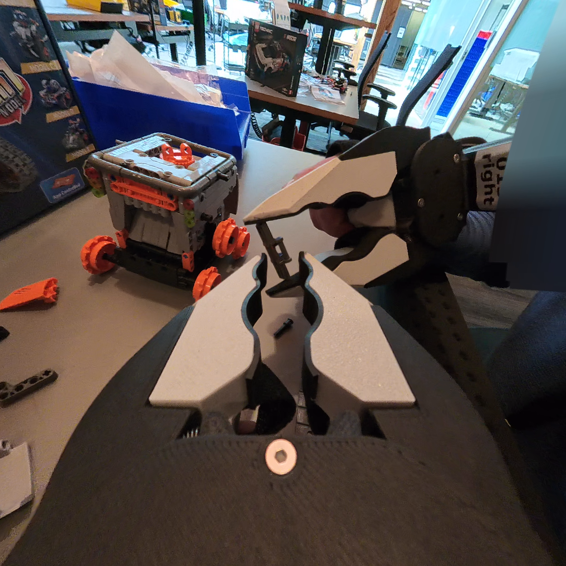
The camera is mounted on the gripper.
1. Could you figure out which of point 245,324 and point 388,214 is farther away?
point 388,214
2. Estimate the real-world distance between point 388,214 and point 192,312.
156 mm
3. From the camera's point of view, which is nearer: point 192,312 or point 463,189?
point 192,312
